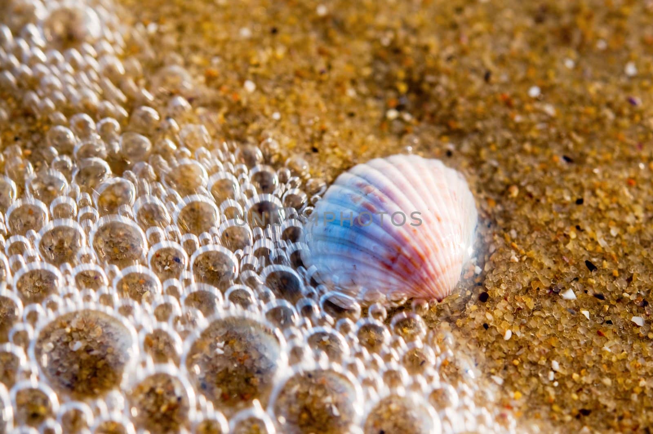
Operator: For a two-finger grasp, how wide is the seashell at <393, 230>?
Robot: It's about 2.3 cm across.
Operator: Looking at the picture, what's the actual width of the bubble at <83, 352>?
Robot: Best guess: 1.3 cm.
